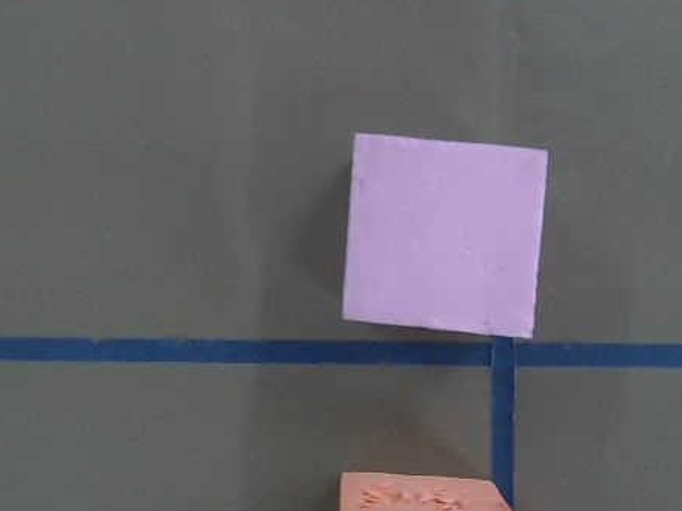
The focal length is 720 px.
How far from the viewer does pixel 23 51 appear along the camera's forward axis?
0.947ft

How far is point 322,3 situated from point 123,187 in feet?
0.353

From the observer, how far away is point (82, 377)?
290 mm

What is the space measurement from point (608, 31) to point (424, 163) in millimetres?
116

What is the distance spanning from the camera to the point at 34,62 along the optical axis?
289mm

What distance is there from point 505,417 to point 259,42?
0.594ft

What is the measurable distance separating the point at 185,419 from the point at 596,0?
0.774 ft

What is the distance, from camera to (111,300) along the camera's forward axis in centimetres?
29.0

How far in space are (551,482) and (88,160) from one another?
0.229m

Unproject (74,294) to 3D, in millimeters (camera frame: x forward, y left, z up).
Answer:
(290, 108, -16)

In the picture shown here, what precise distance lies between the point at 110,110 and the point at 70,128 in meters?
0.018

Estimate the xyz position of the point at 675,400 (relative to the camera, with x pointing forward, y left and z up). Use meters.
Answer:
(0.289, -0.137, -0.060)

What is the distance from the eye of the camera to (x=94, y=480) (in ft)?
0.955

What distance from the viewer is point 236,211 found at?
290 millimetres

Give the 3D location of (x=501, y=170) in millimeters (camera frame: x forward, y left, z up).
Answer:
(230, -51, 27)

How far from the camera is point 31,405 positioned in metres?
0.291

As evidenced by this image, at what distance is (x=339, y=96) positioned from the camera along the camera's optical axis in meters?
0.289

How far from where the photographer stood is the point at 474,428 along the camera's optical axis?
0.290 metres
